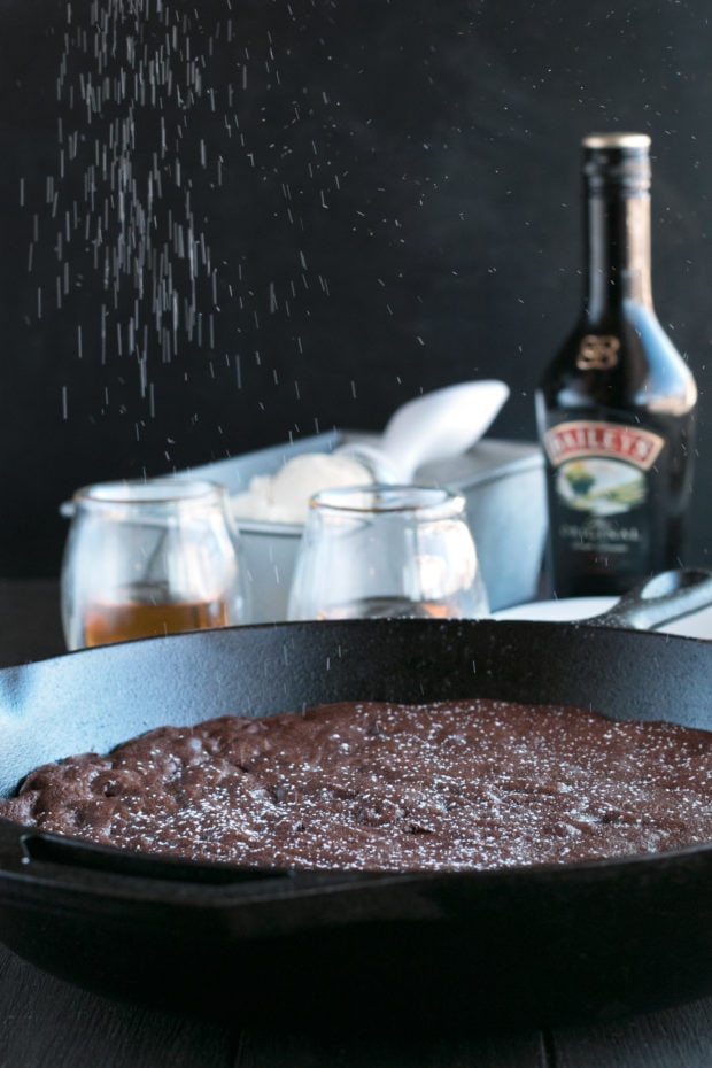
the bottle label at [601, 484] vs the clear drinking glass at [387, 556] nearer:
The clear drinking glass.
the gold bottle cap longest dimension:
3.3 cm.
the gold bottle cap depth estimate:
110.8 cm.
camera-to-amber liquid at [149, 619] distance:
101.9 cm.
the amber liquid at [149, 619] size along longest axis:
6.6 cm.
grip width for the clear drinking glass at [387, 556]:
7.8 cm.
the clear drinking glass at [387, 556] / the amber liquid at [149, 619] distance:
12.0 cm.
